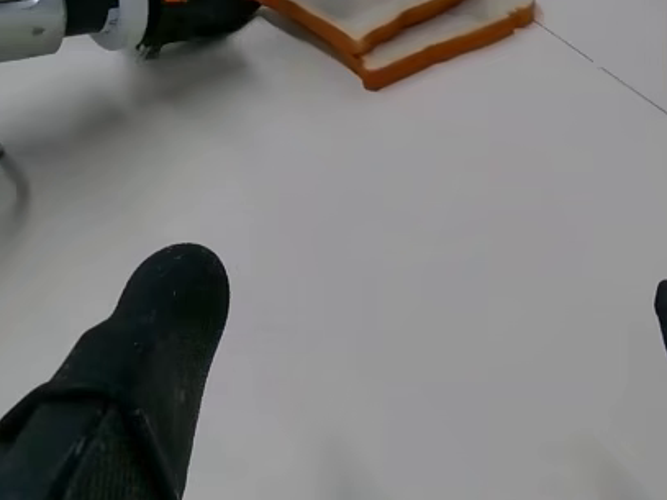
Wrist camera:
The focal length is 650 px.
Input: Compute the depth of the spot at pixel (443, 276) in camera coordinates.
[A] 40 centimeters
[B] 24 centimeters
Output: [B]
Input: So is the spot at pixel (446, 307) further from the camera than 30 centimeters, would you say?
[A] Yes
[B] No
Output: [B]
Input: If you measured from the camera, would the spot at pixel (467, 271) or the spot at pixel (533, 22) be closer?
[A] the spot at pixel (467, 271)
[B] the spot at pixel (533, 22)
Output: [A]
